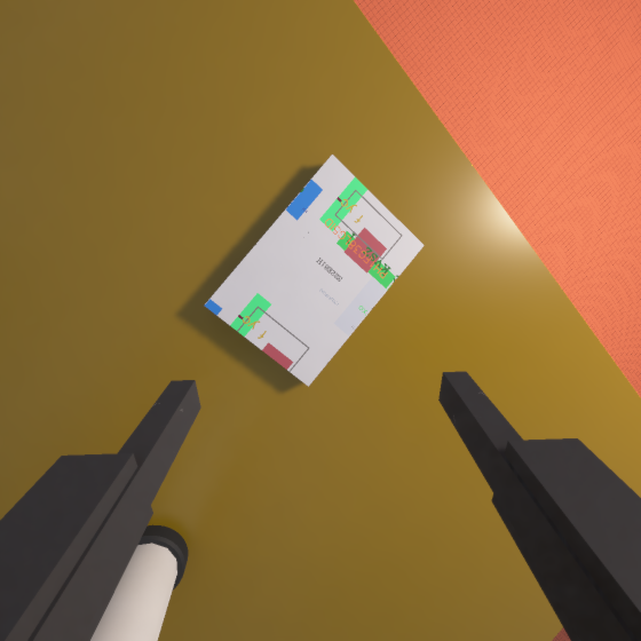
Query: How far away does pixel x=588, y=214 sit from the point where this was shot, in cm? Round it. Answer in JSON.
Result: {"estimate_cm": 130}
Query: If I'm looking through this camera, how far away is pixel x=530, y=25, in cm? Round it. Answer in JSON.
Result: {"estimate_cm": 117}
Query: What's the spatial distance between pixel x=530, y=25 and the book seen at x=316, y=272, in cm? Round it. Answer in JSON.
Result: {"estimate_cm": 153}
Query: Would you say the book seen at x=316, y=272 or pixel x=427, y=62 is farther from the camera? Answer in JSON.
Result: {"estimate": "pixel x=427, y=62"}
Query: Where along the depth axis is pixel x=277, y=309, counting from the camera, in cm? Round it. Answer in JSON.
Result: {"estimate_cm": 38}
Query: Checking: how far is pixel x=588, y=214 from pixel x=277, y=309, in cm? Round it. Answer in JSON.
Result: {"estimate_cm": 155}
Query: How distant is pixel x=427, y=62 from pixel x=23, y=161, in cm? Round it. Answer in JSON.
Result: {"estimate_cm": 129}
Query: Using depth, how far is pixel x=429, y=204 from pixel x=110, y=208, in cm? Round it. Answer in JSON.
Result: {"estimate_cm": 39}
